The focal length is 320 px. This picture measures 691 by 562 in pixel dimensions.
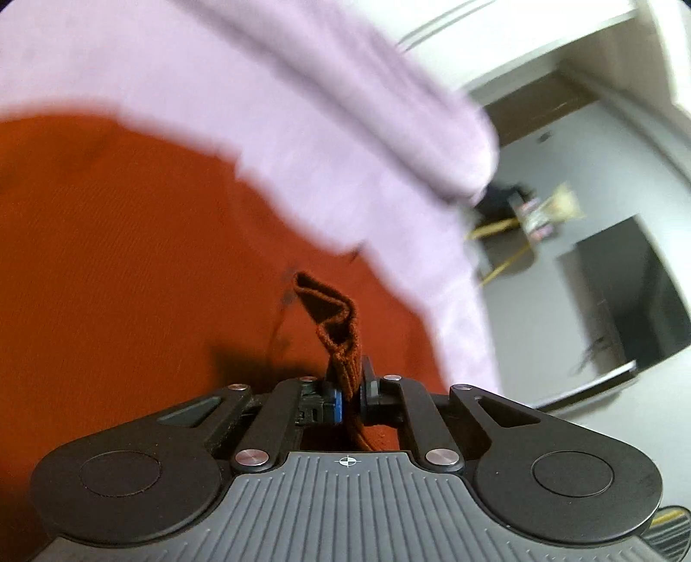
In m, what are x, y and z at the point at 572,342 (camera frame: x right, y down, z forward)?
(1.342, 0.345, 1.577)

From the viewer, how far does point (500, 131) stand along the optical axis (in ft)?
9.335

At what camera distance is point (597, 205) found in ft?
5.833

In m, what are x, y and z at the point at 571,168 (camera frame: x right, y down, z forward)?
(1.832, -0.951, 2.059)

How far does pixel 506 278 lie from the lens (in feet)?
6.813

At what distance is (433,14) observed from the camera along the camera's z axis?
1.349m

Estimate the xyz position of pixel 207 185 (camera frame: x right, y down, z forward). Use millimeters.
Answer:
(-110, -77, 227)

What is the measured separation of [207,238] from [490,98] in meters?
4.040

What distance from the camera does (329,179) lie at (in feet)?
1.370

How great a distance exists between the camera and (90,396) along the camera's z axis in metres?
0.115

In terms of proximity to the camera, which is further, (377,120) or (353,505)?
(377,120)

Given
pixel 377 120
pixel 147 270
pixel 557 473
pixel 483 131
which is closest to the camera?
pixel 557 473

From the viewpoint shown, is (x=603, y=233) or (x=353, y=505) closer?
(x=353, y=505)

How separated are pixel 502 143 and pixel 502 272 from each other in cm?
153.9

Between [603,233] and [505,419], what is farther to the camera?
[603,233]

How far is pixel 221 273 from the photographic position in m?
0.211

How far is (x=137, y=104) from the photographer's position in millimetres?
211

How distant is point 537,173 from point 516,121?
2.947 ft

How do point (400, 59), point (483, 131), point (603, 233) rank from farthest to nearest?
point (603, 233)
point (483, 131)
point (400, 59)

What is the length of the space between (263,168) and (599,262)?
2.107m

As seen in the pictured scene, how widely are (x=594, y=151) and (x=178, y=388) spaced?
3045 millimetres

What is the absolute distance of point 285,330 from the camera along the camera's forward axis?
23.8 cm

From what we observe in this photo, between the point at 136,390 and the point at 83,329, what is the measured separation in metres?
0.044
